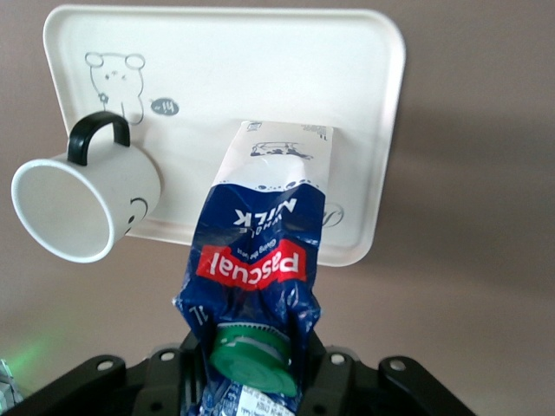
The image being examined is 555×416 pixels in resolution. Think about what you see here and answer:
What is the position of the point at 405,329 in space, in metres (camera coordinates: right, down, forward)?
(0.136, 0.130, 0.360)

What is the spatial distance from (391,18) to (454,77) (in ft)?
0.209

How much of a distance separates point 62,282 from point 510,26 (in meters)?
0.547

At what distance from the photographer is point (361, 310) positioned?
0.361 meters

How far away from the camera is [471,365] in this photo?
363 mm

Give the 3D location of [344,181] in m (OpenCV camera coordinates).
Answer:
(0.058, -0.025, 0.298)

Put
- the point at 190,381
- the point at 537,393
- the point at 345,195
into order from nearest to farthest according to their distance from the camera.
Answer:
the point at 190,381 → the point at 345,195 → the point at 537,393

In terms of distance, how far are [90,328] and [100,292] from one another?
0.081 meters

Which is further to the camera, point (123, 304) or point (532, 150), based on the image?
point (123, 304)

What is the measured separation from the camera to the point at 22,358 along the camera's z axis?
1.827 ft

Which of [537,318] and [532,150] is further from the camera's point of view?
[537,318]

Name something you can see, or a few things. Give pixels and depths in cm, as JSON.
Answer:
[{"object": "round green cap", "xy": [251, 354], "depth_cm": 12.2}]

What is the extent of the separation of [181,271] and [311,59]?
0.270m

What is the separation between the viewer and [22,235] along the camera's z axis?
0.424 meters

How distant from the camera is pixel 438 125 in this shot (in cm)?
26.3

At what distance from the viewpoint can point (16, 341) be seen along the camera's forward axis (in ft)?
1.763

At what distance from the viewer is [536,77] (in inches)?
9.28

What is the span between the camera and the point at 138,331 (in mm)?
459
